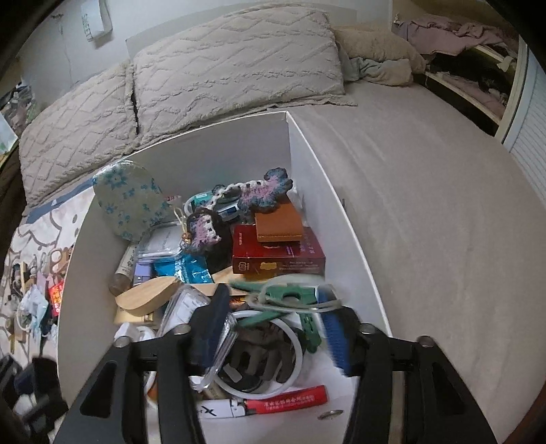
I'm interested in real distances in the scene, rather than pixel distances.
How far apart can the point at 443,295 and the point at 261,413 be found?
0.832 feet

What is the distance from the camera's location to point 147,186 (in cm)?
20.9

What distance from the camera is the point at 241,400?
154mm

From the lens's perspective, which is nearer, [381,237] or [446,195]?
[381,237]

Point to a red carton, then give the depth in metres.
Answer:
[276, 253], 0.200 metres

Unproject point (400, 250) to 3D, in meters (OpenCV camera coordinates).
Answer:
(0.169, 0.020, 0.248)

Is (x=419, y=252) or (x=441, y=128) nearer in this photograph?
(x=419, y=252)

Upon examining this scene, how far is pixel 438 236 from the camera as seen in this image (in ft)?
0.82

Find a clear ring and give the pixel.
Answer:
[290, 297]

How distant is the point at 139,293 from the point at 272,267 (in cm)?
14.3

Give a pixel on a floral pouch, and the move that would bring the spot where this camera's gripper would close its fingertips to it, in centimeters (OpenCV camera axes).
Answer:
(126, 202), offset (-18.3, -7.8, 8.1)

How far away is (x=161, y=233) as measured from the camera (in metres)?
0.24

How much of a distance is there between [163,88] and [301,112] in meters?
0.42

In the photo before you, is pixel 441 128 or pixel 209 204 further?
pixel 441 128

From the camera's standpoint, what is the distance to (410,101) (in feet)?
1.74

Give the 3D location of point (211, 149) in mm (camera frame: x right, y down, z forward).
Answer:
(-83, -112, 251)

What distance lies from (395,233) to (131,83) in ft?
2.78

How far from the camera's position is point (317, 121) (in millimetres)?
458

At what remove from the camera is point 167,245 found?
0.738 ft

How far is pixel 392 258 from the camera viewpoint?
0.24 m
